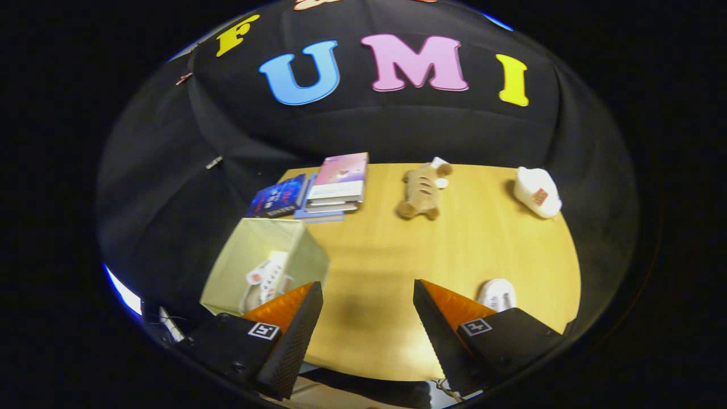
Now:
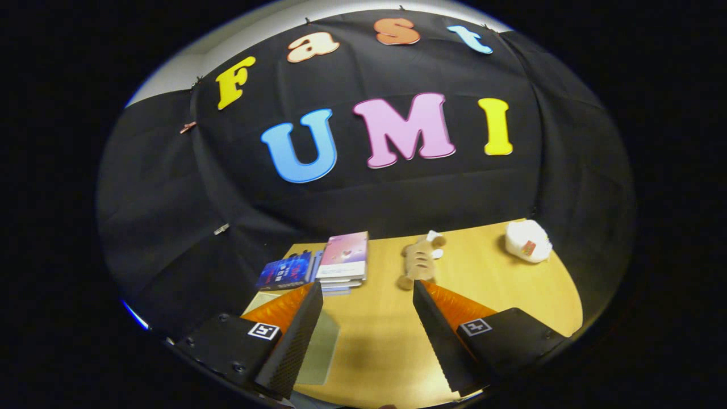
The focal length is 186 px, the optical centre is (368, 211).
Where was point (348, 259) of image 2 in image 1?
[344, 179]
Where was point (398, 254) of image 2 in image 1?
[399, 179]
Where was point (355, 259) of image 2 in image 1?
[352, 178]
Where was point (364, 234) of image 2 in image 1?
[364, 155]
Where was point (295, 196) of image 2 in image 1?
[292, 119]
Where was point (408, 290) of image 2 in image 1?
[408, 219]
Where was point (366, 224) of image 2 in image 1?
[366, 146]
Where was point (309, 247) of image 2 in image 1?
[303, 171]
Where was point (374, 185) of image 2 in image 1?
[378, 108]
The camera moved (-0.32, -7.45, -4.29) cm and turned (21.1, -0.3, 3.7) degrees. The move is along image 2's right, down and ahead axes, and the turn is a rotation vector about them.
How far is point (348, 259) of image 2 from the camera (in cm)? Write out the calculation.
Match in image 1: (344, 179)
Lens distortion: too large to triangulate
Estimated depth ≈ 58.4 cm
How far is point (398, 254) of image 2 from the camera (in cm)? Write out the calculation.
Match in image 1: (399, 179)
Lens distortion: too large to triangulate
Estimated depth ≈ 68.2 cm
